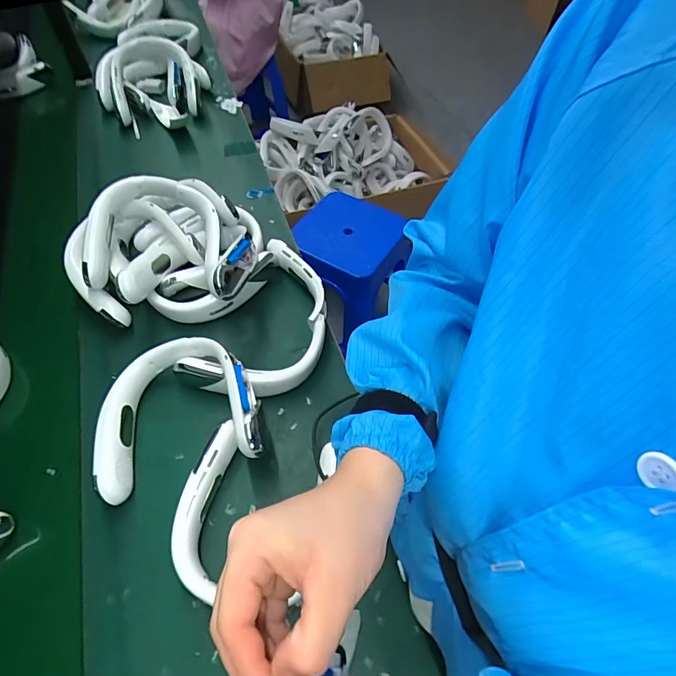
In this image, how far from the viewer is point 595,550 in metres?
0.209

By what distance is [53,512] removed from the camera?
0.594 m

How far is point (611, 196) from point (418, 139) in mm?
1836

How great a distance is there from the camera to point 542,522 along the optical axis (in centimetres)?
24.0

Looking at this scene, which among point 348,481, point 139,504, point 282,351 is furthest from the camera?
point 282,351

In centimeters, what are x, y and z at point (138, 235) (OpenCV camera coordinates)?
(-35.1, -18.0, 77.6)

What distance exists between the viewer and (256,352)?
0.696m

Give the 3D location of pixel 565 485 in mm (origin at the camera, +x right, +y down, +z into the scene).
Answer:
(124, 81, 240)

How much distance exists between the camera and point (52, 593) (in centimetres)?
57.0

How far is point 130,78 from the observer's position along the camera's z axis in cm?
109.3

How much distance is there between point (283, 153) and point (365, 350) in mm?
1561

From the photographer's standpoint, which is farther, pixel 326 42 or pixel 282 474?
pixel 326 42

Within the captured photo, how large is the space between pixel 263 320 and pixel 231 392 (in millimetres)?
235

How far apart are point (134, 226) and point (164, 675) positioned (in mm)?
669

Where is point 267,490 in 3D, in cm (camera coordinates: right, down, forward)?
(-9.3, 20.1, 58.2)

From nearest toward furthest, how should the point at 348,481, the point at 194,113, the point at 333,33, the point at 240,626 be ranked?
the point at 240,626, the point at 348,481, the point at 194,113, the point at 333,33

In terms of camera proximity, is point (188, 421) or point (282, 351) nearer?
point (188, 421)

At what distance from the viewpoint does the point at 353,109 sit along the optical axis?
5.647 feet

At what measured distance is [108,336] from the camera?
721mm

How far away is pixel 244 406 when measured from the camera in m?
0.544

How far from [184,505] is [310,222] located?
0.960 metres

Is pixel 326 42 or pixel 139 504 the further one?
pixel 326 42

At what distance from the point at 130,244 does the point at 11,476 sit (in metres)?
0.413
